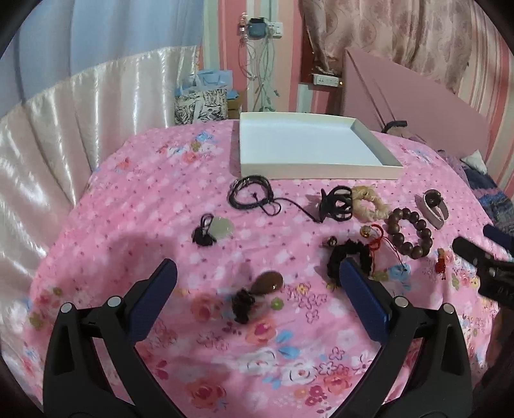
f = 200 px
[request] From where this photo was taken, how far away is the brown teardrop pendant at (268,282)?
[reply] 19.8 centimeters
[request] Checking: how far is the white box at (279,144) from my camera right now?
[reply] 40.3 centimeters
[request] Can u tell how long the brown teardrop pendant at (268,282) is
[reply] 3.5 centimeters
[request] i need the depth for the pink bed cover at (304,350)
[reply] 14.5 centimeters
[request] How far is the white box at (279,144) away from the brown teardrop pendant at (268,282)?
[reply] 29.4 centimeters
